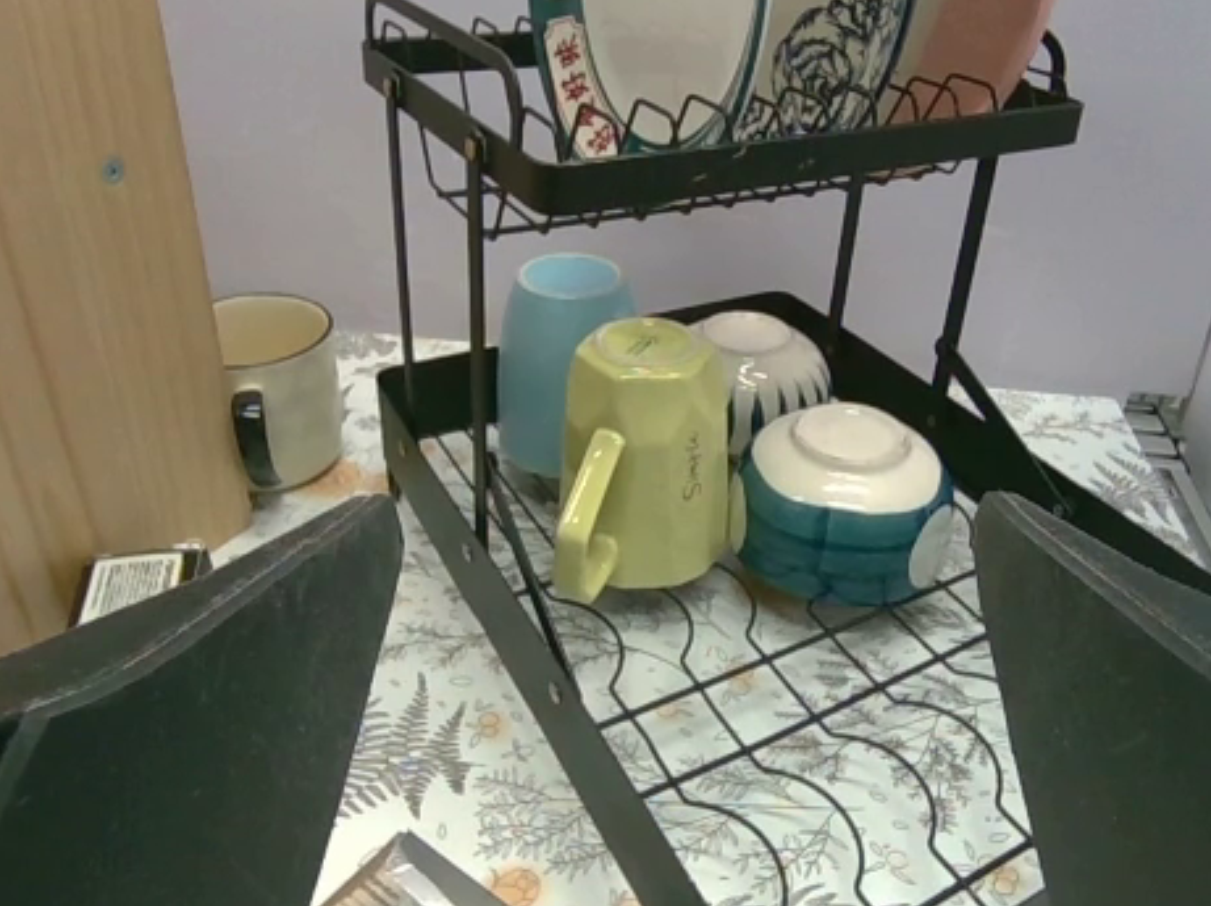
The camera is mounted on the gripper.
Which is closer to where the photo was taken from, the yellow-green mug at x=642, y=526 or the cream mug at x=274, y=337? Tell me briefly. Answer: Closer: the yellow-green mug
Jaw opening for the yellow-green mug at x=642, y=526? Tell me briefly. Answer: Maybe 7.5 cm.
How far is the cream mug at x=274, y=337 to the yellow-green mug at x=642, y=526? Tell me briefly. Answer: Somewhere around 26.1 cm.
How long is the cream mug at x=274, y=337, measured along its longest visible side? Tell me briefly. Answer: Roughly 11.5 cm.
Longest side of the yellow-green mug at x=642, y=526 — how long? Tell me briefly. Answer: Probably 12.5 cm.
